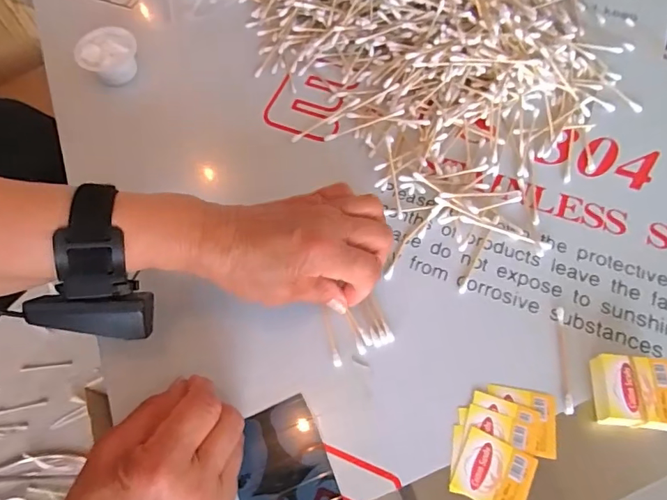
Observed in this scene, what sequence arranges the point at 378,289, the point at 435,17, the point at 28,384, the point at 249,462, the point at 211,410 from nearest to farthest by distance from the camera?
the point at 211,410 < the point at 249,462 < the point at 378,289 < the point at 435,17 < the point at 28,384

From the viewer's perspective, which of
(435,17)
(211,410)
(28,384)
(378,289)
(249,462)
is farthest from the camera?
(28,384)

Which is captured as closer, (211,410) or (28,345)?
(211,410)

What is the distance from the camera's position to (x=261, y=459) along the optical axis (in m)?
0.303

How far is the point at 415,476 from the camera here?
0.295 meters

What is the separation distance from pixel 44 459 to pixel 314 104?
0.675 meters

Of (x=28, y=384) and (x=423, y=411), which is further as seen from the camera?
(x=28, y=384)

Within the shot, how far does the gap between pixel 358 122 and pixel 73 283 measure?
0.254 meters

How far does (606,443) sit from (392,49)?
13.78 inches

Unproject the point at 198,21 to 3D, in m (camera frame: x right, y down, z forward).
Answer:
(-0.136, -0.229, 0.473)

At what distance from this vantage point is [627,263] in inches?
13.89

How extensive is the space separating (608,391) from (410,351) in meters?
0.124

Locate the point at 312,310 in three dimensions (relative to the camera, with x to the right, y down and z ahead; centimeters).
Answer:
(-1.5, 4.3, 33.6)

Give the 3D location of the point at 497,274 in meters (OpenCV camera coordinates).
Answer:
(0.123, 0.019, 0.353)

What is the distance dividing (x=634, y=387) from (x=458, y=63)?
0.276m

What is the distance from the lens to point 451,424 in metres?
0.308

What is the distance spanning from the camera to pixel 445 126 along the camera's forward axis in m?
0.399

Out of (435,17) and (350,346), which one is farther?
(435,17)

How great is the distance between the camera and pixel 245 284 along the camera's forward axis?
295 mm

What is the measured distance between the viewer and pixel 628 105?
41.3 cm

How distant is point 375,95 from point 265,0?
0.166 meters

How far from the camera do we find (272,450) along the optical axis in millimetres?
305

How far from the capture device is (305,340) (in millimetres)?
331
